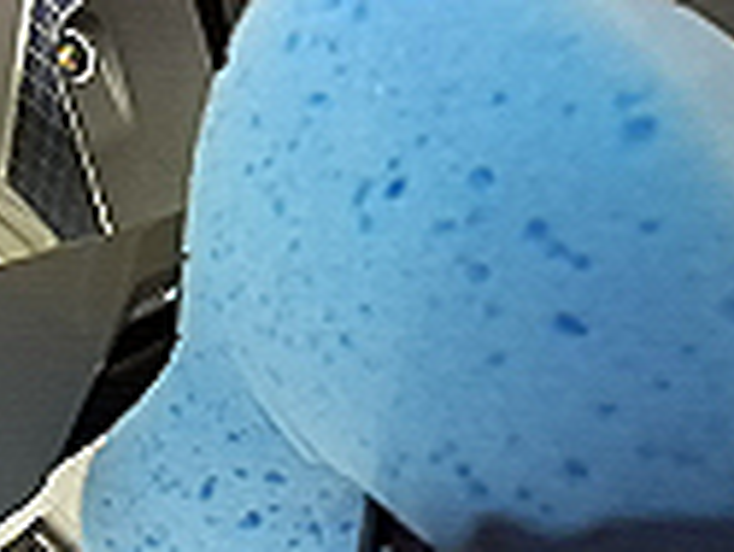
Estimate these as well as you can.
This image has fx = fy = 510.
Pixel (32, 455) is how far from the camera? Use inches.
Roughly 5.6 inches from the viewpoint.
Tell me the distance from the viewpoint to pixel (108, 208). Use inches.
I'd estimate 24.2 inches.
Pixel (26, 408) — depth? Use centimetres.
About 14.1 centimetres.
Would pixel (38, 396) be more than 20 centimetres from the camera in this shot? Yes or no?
No.
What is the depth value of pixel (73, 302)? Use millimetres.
167 millimetres from the camera.
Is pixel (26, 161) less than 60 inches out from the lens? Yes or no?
Yes.
